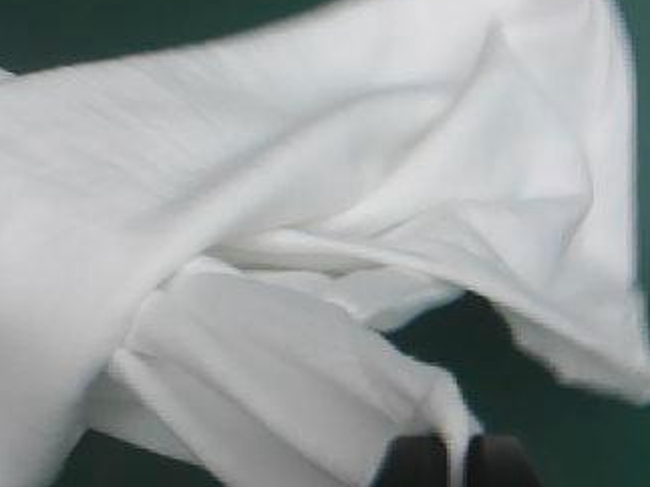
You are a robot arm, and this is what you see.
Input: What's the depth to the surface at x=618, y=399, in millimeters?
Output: 295 millimeters
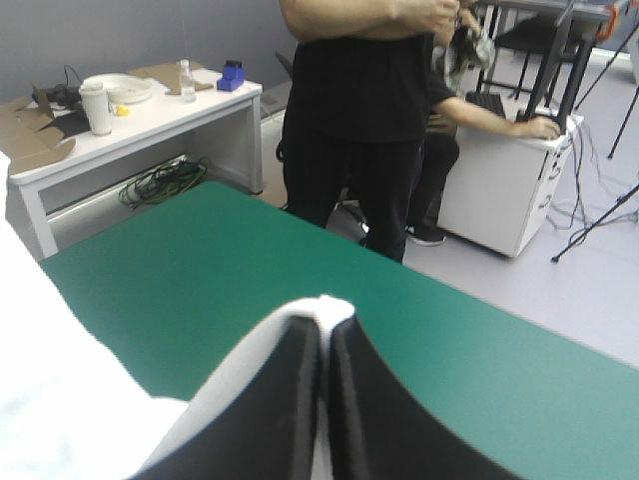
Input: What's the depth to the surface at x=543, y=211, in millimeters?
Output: 2296 millimeters
